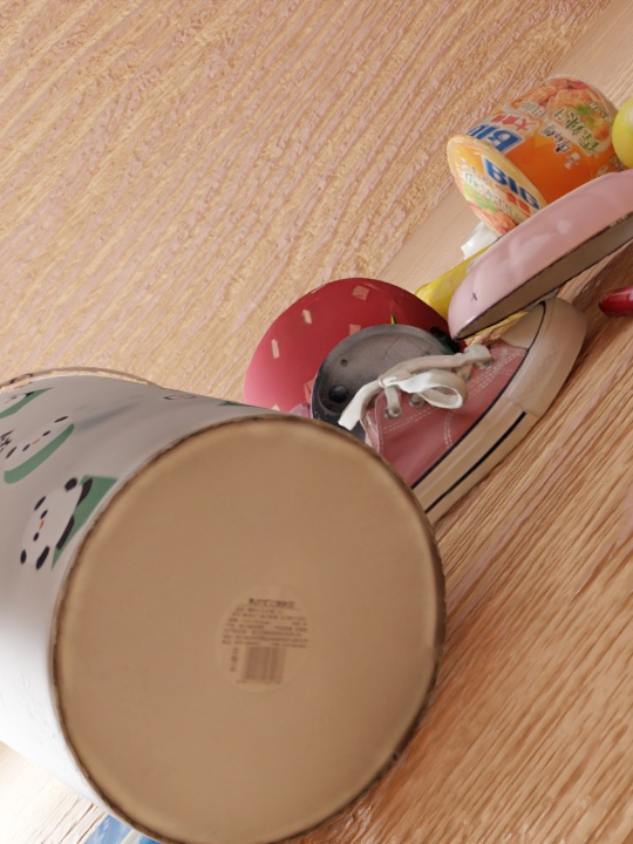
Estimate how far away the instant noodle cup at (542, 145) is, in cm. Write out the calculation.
Edge pixels: (461, 194), (615, 107)
Real size ≈ 15.6 cm
Size in the image = √((615 - 461)² + (194 - 107)²) = 177 px
Focal length ≈ 1080 px
Depth = focal length · real size / size in the image = 1080 · 15.6 / 177 = 95.2 cm
